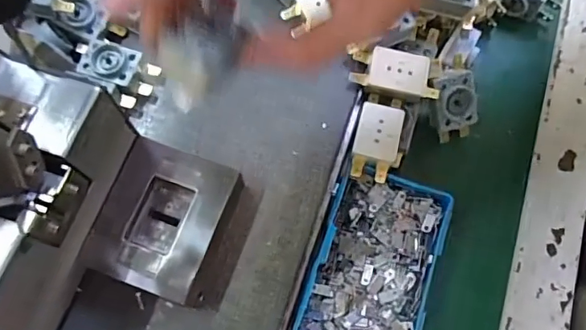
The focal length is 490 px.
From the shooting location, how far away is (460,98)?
12.94 inches

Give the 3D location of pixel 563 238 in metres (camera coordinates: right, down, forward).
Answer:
(0.178, 0.048, 0.325)

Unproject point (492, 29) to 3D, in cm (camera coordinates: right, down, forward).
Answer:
(15.3, -10.4, 37.6)

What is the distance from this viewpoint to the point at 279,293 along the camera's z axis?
0.938ft

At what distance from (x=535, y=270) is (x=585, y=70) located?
0.159 m

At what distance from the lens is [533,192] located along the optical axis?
33.7 centimetres

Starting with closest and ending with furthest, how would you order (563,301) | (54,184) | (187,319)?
1. (54,184)
2. (187,319)
3. (563,301)

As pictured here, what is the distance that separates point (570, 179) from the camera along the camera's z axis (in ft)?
1.113

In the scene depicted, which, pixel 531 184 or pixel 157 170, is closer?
pixel 157 170

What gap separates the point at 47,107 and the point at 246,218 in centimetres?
12.8

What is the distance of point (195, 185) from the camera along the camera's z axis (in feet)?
0.920

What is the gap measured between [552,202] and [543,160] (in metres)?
0.030

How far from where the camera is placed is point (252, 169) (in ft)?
1.015

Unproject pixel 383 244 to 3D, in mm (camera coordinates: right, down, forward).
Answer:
(57, 51, 313)

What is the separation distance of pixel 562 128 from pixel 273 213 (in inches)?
8.57

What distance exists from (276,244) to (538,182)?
0.620 ft

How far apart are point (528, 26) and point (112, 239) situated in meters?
0.341

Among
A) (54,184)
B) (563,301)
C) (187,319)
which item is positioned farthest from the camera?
(563,301)

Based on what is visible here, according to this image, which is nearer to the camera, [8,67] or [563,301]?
[8,67]

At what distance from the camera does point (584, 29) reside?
0.379 metres

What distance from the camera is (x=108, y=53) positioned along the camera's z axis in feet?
1.033

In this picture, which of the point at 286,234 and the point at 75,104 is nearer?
the point at 75,104

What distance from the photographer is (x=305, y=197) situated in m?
0.304
